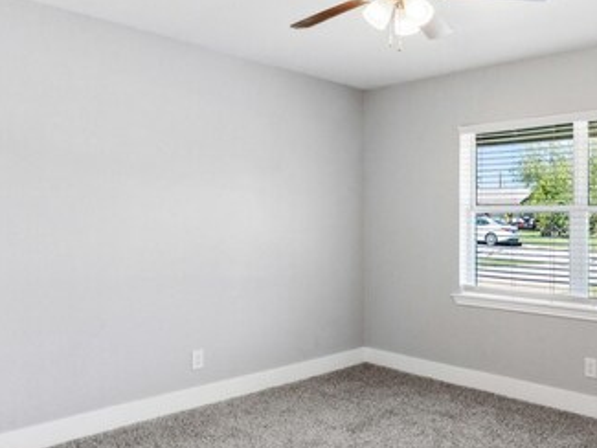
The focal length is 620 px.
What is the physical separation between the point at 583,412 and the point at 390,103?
272cm

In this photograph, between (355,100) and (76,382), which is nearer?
(76,382)

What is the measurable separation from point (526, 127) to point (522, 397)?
1.84 metres

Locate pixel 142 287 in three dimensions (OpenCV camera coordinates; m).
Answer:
(-0.91, 0.38, 3.97)

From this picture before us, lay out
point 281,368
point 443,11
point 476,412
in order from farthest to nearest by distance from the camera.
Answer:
1. point 281,368
2. point 476,412
3. point 443,11

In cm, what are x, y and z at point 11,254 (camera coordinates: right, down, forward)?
(-143, 15, 348)

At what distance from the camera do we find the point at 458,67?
14.1ft

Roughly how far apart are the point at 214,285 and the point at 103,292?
73 cm

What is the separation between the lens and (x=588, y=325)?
3.67 metres

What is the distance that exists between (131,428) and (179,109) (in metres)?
1.93

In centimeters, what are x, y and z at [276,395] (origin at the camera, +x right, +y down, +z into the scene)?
(-13, 117, 436)

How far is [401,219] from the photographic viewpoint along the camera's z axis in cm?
489

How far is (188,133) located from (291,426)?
76.0 inches

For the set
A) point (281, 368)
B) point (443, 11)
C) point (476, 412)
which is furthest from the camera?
point (281, 368)

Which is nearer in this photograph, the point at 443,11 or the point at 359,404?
the point at 443,11

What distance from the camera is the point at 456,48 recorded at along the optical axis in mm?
3842

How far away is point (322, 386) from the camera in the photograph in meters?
4.53

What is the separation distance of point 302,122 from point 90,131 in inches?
62.1

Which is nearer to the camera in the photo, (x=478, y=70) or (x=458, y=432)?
(x=458, y=432)

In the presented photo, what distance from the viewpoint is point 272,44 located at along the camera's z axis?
4.02m

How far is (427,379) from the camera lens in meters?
4.61

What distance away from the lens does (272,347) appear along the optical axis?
4.62 metres

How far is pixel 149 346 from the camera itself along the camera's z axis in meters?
4.02
